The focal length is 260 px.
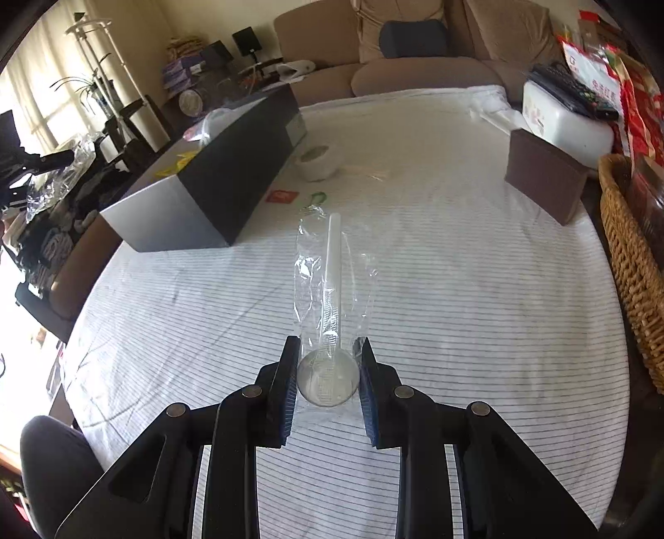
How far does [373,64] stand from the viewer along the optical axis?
2.867ft

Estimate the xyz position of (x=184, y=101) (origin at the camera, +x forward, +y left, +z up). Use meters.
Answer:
(1.364, 1.064, 1.294)

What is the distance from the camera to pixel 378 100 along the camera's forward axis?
0.467 meters

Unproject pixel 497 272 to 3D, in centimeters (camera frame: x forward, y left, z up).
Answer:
(18.1, -14.4, 0.2)

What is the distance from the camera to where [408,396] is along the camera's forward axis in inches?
2.89

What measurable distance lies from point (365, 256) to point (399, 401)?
0.171 metres

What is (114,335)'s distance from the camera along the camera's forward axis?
10.97 inches

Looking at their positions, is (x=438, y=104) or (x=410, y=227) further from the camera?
(x=438, y=104)

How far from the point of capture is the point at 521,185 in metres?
0.217

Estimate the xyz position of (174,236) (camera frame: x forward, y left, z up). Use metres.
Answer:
(0.314, 0.216, 0.055)

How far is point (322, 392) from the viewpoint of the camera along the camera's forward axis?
0.098 meters

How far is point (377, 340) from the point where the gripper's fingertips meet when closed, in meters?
0.065

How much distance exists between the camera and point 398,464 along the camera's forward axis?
12.4 cm

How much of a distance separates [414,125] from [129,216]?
49.1cm

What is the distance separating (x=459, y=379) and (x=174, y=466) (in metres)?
0.167

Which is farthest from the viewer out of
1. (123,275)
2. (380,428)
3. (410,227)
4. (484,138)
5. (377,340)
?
(123,275)

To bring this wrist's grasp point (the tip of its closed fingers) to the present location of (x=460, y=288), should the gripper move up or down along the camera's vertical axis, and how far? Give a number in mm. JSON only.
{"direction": "up", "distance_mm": 26}

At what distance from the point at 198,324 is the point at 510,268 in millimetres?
304

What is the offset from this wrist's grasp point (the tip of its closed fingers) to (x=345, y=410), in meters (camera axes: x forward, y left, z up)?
(0.027, -0.011, -0.055)

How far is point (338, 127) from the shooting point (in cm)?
43.6

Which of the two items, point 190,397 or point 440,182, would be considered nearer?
point 190,397

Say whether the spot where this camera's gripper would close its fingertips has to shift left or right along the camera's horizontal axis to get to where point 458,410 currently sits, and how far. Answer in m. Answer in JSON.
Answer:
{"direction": "right", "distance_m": 0.042}

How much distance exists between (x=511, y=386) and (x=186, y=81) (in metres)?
2.230

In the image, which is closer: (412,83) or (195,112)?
(412,83)

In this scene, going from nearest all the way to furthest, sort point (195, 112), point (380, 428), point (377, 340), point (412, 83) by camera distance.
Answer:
point (380, 428) → point (377, 340) → point (412, 83) → point (195, 112)

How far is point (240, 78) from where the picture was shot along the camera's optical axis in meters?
1.024

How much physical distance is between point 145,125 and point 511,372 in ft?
6.712
